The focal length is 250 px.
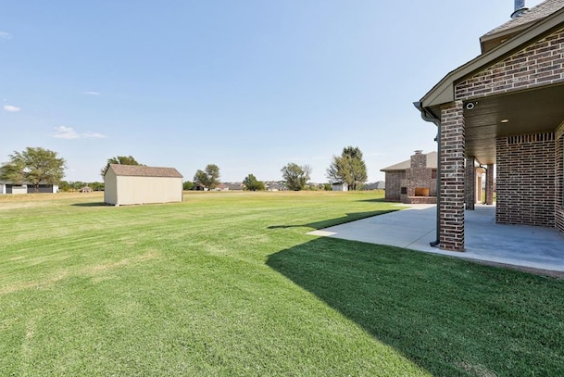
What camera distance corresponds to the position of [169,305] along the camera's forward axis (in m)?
2.94

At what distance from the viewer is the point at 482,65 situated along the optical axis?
13.8ft

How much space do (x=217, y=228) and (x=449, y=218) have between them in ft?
21.0

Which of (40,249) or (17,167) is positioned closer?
(40,249)

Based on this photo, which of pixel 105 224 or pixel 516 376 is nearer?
pixel 516 376

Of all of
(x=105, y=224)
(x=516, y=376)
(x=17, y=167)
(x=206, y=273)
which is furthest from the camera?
(x=17, y=167)

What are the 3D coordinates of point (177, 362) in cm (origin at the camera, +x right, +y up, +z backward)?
(-83, -139, -197)

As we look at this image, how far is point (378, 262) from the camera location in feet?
14.2

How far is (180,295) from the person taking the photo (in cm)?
320

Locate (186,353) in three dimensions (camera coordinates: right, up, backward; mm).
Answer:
(-802, -1394, -2082)

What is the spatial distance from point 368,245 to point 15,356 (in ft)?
17.5

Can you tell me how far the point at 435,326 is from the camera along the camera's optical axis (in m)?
2.38

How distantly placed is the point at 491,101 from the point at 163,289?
21.6 ft

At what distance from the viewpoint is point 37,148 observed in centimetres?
5040

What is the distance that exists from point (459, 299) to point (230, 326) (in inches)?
106

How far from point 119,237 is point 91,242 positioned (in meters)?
0.65

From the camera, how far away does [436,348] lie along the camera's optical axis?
2.06 m

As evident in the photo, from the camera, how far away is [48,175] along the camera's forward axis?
5132 cm

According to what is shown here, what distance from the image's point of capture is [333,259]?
452 centimetres

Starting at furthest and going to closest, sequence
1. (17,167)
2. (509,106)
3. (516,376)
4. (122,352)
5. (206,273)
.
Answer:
1. (17,167)
2. (509,106)
3. (206,273)
4. (122,352)
5. (516,376)

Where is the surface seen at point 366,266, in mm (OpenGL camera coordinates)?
(1442, -1322, -4147)

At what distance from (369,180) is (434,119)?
57381mm
